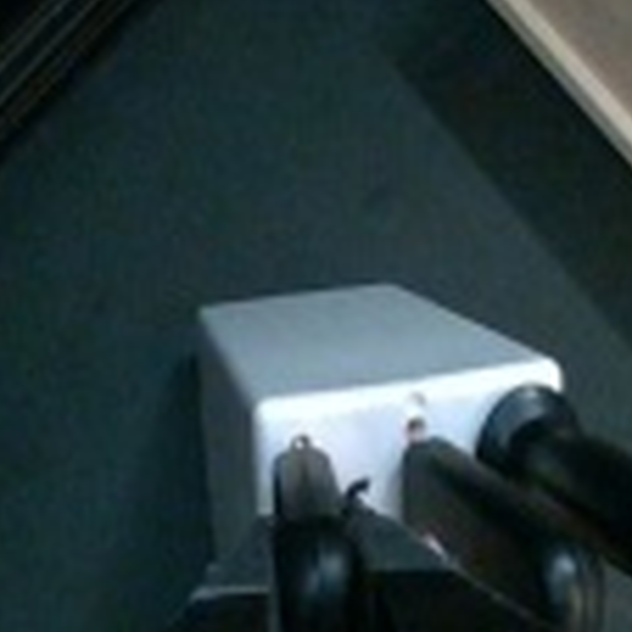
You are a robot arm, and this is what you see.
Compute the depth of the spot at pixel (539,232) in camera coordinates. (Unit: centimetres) 33.7 cm
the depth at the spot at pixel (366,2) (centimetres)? 36.4 cm
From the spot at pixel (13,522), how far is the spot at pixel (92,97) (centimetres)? 12.7 cm
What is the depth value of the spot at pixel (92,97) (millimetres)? 343 mm
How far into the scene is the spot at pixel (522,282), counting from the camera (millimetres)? 330 mm
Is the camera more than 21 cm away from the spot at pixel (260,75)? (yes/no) Yes
